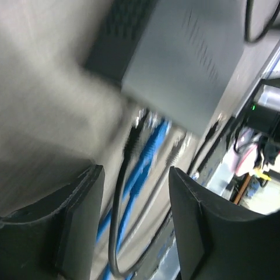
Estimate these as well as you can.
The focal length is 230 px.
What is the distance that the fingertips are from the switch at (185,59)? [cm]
7.5
